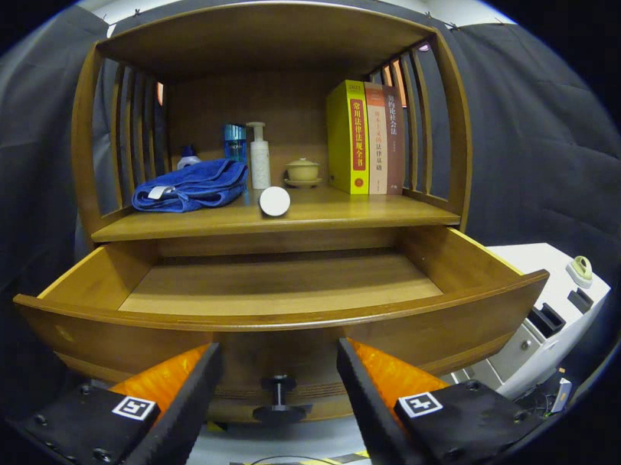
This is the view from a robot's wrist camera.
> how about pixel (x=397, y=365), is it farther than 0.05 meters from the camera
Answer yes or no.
Yes
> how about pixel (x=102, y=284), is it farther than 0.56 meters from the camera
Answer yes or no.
No
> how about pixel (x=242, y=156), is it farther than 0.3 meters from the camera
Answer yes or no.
Yes
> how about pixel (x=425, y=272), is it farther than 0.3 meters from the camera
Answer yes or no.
Yes
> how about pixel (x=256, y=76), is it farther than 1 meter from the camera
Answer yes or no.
No
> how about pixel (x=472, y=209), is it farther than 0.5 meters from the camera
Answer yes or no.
Yes
